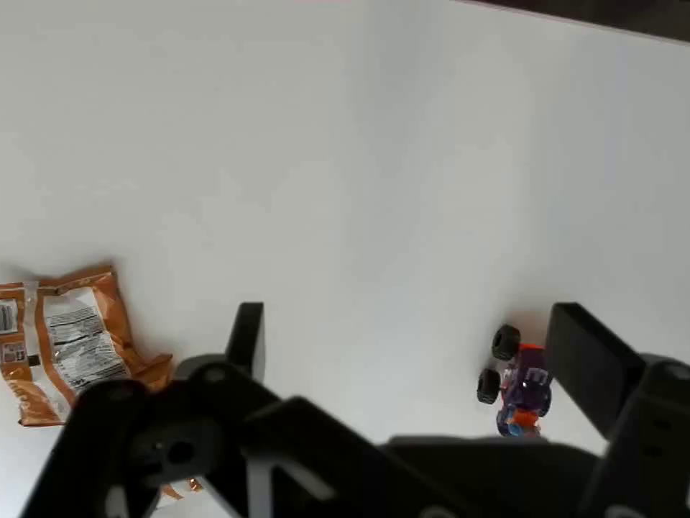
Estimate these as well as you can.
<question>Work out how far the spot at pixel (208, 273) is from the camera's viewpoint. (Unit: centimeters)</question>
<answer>Roughly 45.1 cm from the viewpoint.</answer>
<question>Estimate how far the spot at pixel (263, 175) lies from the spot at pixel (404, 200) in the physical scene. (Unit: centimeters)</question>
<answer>Around 11.3 cm.</answer>
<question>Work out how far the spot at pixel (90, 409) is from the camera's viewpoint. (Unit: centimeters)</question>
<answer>About 9.9 cm.</answer>
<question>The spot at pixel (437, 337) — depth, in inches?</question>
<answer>That's 17.6 in.</answer>
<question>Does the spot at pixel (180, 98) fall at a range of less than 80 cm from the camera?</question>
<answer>yes</answer>
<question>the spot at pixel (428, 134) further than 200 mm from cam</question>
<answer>yes</answer>
